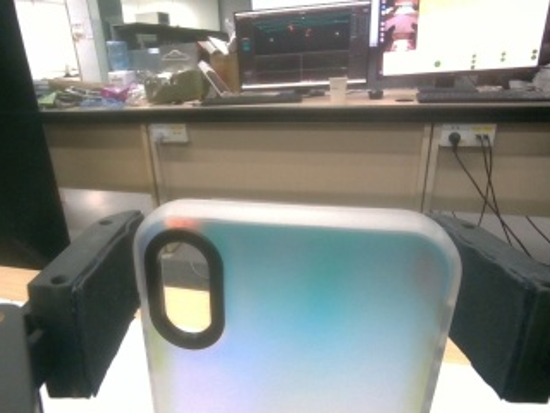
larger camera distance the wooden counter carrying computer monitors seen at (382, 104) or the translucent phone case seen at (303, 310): The wooden counter carrying computer monitors.
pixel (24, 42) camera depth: 45.2 inches.
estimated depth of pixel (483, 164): 57.0 inches.
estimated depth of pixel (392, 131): 59.1 inches.
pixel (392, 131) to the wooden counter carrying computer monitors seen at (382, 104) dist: 13.4 inches.
